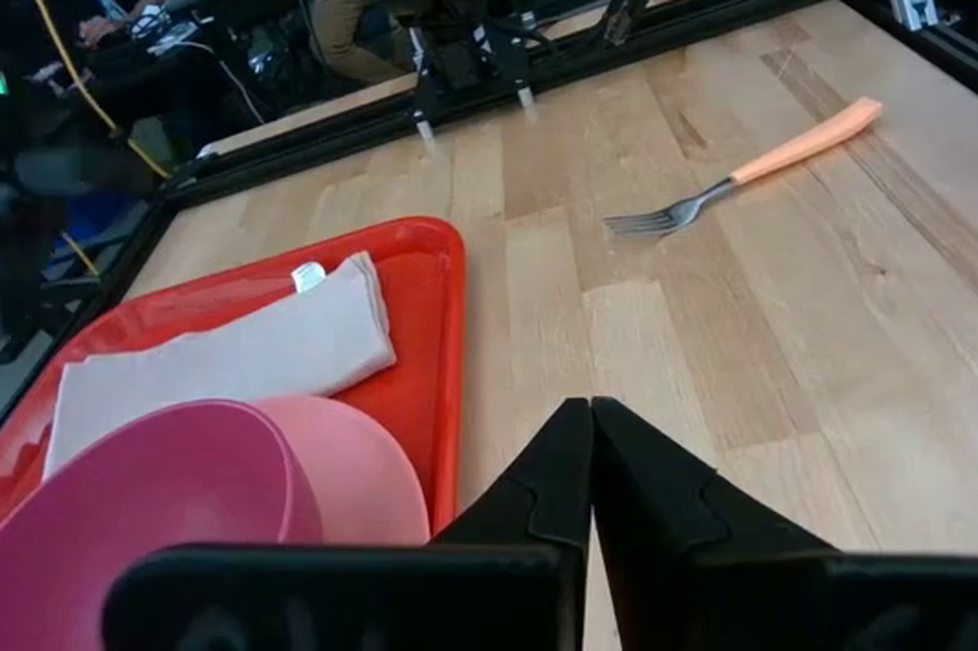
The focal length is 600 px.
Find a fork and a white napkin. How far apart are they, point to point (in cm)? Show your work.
Fork: at (854, 118), depth ≈ 39.4 cm
White napkin: at (309, 345), depth ≈ 39.3 cm
Gap in the image plane ≈ 39.4 cm
Depth gap = 39.4 - 39.3 = 0.1 cm
Total distance = √(gap in the image plane² + depth gap²) = √(39.4² + 0.1²) = 39.4 cm
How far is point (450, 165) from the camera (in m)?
0.550
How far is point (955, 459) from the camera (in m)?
0.237
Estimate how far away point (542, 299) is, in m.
0.381
